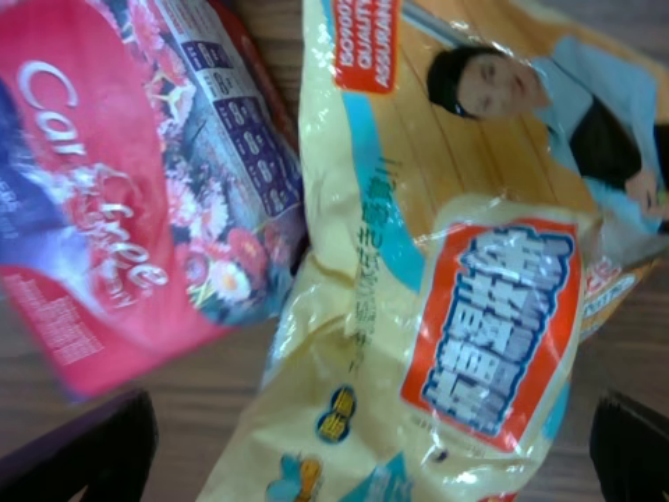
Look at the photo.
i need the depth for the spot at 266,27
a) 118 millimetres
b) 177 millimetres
b) 177 millimetres

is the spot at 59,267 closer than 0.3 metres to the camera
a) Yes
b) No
a) Yes

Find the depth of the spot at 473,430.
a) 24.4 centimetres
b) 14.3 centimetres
b) 14.3 centimetres

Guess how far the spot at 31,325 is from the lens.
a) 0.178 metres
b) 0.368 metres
a) 0.178 metres

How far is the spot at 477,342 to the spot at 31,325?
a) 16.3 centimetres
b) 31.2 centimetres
a) 16.3 centimetres

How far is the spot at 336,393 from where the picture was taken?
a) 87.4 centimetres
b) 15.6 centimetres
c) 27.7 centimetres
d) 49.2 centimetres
b) 15.6 centimetres

